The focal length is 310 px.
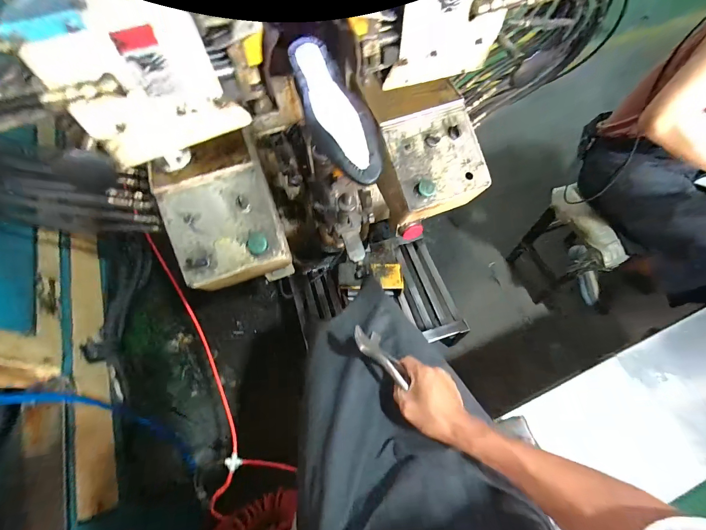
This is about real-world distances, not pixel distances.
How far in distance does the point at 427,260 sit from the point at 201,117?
3.158 feet

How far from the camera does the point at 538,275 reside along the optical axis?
1.426m

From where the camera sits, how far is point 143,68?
43.3 centimetres

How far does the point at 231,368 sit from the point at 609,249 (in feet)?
4.920

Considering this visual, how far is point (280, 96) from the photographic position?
2.720 ft

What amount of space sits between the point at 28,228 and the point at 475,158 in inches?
43.60

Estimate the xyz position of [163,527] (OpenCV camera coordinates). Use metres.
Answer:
(-0.439, 0.606, 0.717)

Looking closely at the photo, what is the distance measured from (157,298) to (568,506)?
4.893ft

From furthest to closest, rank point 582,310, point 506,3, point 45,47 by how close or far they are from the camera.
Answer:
point 582,310, point 506,3, point 45,47

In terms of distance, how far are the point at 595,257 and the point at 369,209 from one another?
2.683ft

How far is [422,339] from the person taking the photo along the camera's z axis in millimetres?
610

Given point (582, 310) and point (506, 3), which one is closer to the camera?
point (506, 3)

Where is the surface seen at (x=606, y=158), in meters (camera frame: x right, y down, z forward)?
(0.843, -0.353, 1.030)

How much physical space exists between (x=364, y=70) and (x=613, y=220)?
0.952 meters

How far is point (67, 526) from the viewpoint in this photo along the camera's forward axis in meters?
0.536

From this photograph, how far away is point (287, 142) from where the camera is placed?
3.053ft

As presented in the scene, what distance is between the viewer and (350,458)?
0.453 metres

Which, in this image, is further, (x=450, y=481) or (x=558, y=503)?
(x=450, y=481)

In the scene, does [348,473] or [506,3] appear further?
[506,3]

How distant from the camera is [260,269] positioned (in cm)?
74.3

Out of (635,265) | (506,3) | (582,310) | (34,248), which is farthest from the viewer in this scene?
(582,310)

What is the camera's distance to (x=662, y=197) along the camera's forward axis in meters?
0.841

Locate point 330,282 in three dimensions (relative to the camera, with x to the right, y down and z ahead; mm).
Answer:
(-90, 69, 1252)
